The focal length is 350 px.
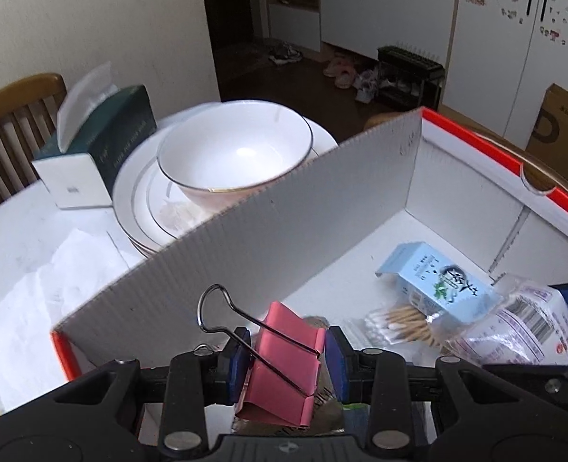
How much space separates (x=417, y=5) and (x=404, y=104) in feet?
1.924

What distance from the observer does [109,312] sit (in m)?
0.155

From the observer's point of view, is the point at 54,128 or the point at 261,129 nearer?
the point at 261,129

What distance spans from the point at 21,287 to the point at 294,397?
302mm

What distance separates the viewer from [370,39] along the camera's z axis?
1.927 m

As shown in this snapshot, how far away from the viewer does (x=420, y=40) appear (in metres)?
1.640

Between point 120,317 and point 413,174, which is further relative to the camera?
point 413,174

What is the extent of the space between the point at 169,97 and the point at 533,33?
1544mm

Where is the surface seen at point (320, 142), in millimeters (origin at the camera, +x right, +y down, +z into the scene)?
(33, -81, 318)

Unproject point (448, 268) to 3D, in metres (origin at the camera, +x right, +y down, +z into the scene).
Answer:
(0.102, 0.022, 0.203)

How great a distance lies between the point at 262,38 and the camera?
2.703m

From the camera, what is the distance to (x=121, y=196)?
0.283m

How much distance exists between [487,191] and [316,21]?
2.460m

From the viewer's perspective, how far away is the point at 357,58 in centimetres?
218.2

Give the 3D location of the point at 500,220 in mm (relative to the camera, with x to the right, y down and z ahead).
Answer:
(162, -10, 231)

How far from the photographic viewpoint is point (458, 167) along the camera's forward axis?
0.793ft

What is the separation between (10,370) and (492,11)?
6.347ft

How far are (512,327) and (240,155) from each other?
9.20 inches

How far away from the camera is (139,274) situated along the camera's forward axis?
15.8 cm

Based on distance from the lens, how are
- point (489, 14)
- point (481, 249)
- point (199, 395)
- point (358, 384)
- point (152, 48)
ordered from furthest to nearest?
point (489, 14) > point (152, 48) > point (481, 249) > point (358, 384) > point (199, 395)

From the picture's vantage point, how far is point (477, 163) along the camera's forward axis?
224 millimetres

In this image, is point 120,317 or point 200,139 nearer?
point 120,317

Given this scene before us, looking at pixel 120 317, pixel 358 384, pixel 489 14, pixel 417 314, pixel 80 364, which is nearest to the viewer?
pixel 358 384
